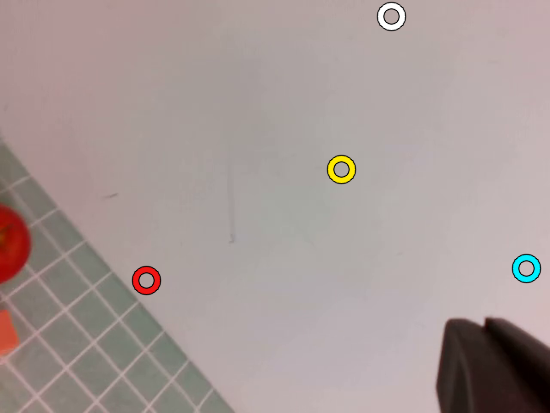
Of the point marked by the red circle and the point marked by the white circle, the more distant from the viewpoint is the point marked by the red circle.
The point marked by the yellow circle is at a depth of 42.1 cm.
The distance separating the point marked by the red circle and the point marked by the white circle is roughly 40.6 cm.
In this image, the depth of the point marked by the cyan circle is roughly 39.2 cm.
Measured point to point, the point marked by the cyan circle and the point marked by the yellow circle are 15.7 cm apart.
